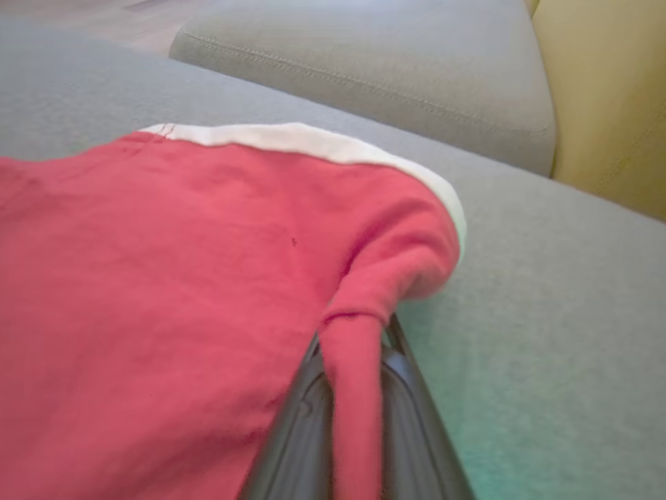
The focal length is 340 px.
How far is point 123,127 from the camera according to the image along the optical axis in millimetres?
222

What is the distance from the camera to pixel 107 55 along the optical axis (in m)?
0.312

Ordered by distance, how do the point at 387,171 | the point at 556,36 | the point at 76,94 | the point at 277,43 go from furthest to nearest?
the point at 556,36
the point at 277,43
the point at 76,94
the point at 387,171

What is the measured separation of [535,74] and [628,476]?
0.632 metres

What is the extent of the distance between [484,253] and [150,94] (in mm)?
257

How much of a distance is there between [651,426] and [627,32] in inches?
18.72

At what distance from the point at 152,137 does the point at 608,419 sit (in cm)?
23.5

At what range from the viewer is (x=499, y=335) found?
145 millimetres

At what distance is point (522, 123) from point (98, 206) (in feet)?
1.548

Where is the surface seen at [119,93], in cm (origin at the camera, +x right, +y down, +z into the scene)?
(-15.1, -11.0, 25.6)

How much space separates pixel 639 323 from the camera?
165mm

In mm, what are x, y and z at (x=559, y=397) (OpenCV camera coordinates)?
(92, 60, 128)

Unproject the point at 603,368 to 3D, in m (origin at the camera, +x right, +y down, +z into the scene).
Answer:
(0.121, 0.053, 0.140)

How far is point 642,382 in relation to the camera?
0.138 meters

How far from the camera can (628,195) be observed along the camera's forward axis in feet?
1.172

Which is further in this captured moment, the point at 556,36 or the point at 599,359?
the point at 556,36

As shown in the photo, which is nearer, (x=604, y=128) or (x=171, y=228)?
(x=171, y=228)

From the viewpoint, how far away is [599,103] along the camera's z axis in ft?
1.301

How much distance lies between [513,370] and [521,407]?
1.5 cm

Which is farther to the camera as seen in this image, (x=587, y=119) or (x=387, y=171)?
(x=587, y=119)

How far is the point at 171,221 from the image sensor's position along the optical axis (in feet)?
0.449

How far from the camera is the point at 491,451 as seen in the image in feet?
0.364

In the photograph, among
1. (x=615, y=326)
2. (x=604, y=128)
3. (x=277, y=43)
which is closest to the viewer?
(x=615, y=326)
